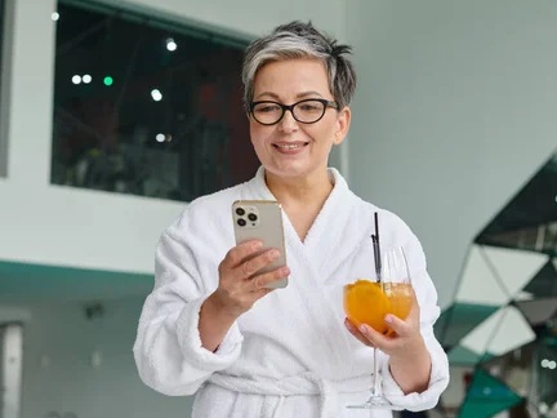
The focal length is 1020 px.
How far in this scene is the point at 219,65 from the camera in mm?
9837

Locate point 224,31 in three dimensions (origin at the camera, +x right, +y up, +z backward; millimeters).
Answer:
(-524, 1734, -9950)

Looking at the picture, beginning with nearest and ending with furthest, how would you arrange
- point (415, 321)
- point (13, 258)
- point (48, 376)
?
point (415, 321), point (13, 258), point (48, 376)

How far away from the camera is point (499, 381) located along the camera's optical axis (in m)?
8.88

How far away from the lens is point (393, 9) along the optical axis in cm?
1031

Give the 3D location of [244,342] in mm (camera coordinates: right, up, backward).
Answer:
(-52, -204, -1553)

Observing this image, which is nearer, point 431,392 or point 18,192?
point 431,392

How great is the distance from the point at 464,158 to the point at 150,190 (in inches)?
114

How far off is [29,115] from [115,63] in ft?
3.50

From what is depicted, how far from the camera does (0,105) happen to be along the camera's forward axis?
835 cm

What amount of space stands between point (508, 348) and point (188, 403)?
436cm

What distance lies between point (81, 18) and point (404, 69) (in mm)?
3189

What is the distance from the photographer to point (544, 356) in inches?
340

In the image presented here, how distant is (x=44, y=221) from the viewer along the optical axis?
835 cm

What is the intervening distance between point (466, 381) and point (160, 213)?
312cm

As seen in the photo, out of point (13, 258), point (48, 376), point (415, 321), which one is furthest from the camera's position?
point (48, 376)

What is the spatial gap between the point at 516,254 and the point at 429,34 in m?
2.38

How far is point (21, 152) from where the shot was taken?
829 centimetres

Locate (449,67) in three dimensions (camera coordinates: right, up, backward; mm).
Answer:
(1616, 1335, -9652)

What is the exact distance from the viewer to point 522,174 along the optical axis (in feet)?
29.4

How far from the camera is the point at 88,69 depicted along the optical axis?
888 centimetres

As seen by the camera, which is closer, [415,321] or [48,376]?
[415,321]

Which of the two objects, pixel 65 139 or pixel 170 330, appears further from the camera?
pixel 65 139
